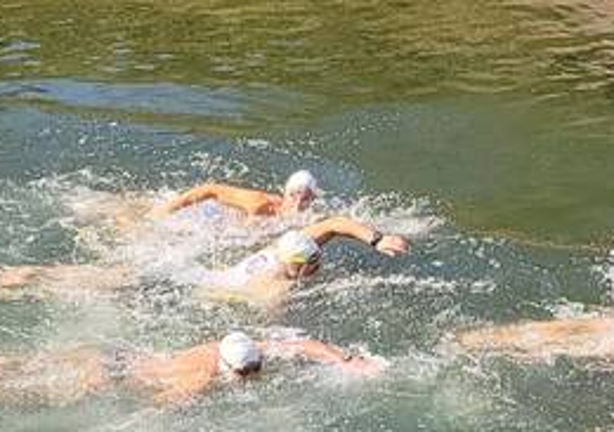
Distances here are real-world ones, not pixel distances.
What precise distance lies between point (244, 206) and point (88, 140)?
3263 mm

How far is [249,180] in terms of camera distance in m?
15.4

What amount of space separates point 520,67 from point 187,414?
8781mm

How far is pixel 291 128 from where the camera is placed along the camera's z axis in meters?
16.7

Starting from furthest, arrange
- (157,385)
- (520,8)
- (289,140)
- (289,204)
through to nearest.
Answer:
1. (520,8)
2. (289,140)
3. (289,204)
4. (157,385)

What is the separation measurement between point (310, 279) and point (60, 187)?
3359 millimetres

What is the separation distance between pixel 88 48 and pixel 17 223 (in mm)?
6169

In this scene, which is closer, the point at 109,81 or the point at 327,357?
the point at 327,357

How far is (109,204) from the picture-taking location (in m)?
14.6

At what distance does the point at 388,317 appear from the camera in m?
12.2

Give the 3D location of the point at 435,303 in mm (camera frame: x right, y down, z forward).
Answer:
(1008, 684, 12384)

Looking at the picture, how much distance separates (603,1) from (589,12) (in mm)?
767

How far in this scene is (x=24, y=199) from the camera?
14773 millimetres

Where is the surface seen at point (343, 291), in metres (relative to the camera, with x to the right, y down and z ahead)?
(0.30, 0.61, 12.74)

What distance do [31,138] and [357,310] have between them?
5.42 metres

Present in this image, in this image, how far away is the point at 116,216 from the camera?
560 inches

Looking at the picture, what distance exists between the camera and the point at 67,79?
18.6 m

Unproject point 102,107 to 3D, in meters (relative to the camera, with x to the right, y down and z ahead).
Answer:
(-2.23, -1.19, 17.46)

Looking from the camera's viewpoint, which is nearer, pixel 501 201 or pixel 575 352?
pixel 575 352

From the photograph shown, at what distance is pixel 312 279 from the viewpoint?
42.2 feet

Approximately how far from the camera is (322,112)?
56.1 ft

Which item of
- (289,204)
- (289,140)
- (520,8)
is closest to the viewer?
(289,204)

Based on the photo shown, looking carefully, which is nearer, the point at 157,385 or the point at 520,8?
the point at 157,385
